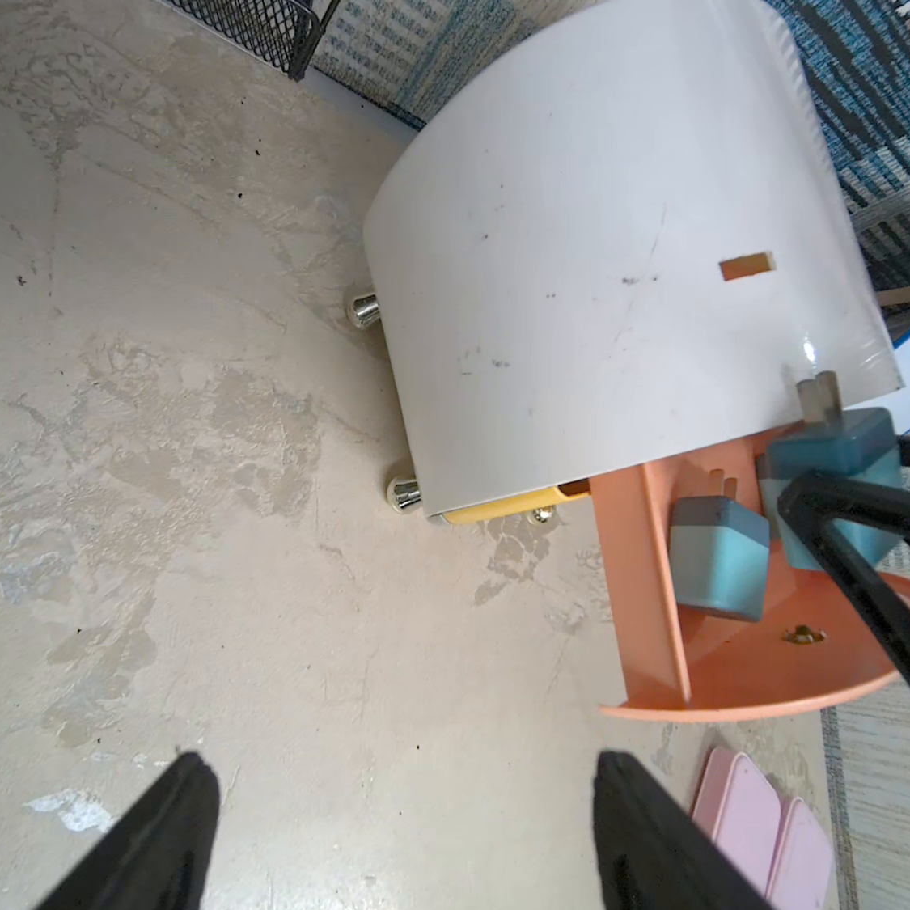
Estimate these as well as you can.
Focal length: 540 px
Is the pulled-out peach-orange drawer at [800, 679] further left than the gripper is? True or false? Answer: False.
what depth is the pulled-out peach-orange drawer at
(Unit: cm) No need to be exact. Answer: 21 centimeters.
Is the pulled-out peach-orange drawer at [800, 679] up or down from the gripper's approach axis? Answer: Down.
